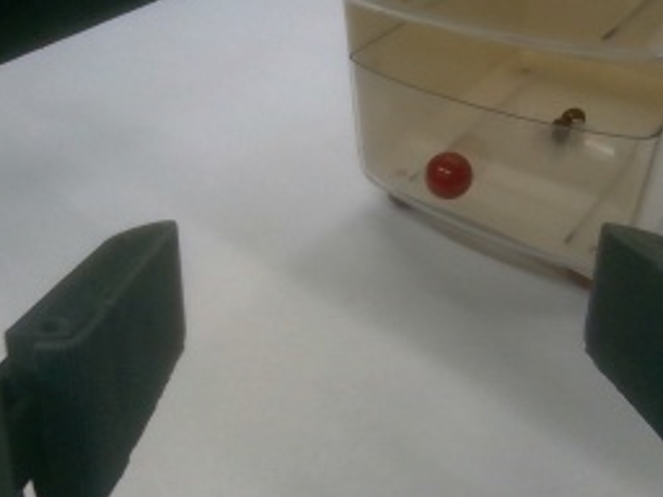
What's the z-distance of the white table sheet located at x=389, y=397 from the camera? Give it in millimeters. ~203 mm.
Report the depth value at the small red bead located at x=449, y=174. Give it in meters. ~0.202 m.
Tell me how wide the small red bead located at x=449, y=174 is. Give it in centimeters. ~1.7 cm.
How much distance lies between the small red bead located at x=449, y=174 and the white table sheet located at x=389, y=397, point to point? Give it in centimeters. ~8.3 cm.
